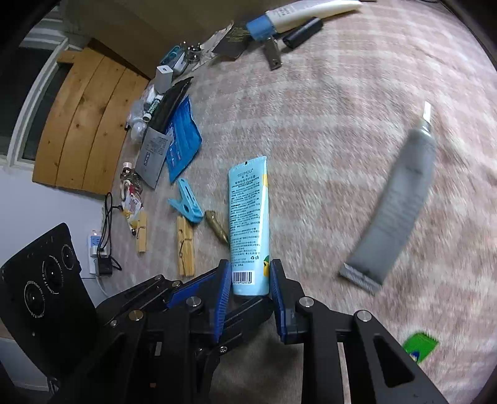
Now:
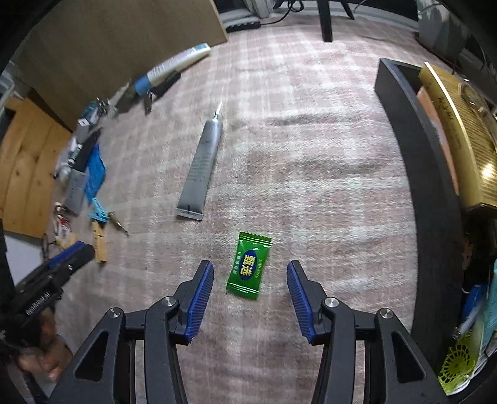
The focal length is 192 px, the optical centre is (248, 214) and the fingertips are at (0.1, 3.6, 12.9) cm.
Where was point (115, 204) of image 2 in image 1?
[218, 202]
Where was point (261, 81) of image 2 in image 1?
[459, 88]
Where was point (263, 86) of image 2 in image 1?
[464, 99]
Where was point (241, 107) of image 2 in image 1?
[451, 124]
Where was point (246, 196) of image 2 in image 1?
[441, 282]
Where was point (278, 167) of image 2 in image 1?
[480, 253]
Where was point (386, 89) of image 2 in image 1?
out of view
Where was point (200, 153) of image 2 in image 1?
[403, 187]
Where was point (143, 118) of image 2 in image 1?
[266, 74]
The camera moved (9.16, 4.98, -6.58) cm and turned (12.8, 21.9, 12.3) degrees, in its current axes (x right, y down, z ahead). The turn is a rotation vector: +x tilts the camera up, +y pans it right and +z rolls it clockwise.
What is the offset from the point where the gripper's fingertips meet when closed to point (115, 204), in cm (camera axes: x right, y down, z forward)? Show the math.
Same point in image 1: (218, 202)
Lens distortion: significant, but it mostly cancels in the depth
With the camera's turn undone = (218, 202) rotated by (-12.8, -21.9, -12.3) degrees = (135, 264)
Parallax in y = 264 - 204 = 60 px
Pixels from centre = 264 - 214 = 50 px
Depth = (focal length · move down - pixels from centre · move ahead) / parallax = (192 · 4.98 - 50 · (-6.58)) / 60 = (956.16 - (-329)) / 60 = 1285.16 / 60 = 21.4 cm
Right of the camera ≈ -18.0 cm
Down from the camera ≈ -1.3 cm
From the fingertips = (right, down, depth) - fingertips = (-18.0, -1.3, 21.4) - (0.1, 3.6, 12.9) = (-18.1, -4.9, 8.5) cm
If I closed now, would that point be between the fingertips? no
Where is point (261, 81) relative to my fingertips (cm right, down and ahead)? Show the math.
Same point in image 1: (459, 88)
Lens distortion: too large to triangulate
Estimated depth ≈ 18.6 cm
Right of the camera ≈ 1.5 cm
Down from the camera ≈ -15.6 cm
From the fingertips = (right, down, depth) - fingertips = (1.5, -15.6, 18.6) - (0.1, 3.6, 12.9) = (1.4, -19.2, 5.7) cm
If I closed now, would that point be between the fingertips? no
